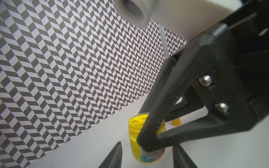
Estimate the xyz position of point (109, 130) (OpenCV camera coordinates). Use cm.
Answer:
(-14.9, 17.0, 41.6)

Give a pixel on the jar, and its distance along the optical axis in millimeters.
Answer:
(135, 139), 85 millimeters

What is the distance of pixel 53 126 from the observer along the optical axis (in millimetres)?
434

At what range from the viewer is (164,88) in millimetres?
71

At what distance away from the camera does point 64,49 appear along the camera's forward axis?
0.422 meters

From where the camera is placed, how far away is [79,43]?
45.6 cm

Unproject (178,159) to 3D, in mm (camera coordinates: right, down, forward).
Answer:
(27, 48, 70)

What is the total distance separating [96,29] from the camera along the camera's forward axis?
49.0 cm

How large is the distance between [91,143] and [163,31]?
824mm

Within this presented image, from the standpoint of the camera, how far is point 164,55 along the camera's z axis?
2.716 ft

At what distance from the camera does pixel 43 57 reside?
386mm

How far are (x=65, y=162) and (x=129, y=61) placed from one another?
54.3 cm

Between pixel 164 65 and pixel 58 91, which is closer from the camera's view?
pixel 164 65

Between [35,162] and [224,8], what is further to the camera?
[35,162]

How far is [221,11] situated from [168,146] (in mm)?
98

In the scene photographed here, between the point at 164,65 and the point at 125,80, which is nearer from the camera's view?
the point at 164,65

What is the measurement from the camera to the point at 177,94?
0.064 m

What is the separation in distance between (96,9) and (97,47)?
170 mm
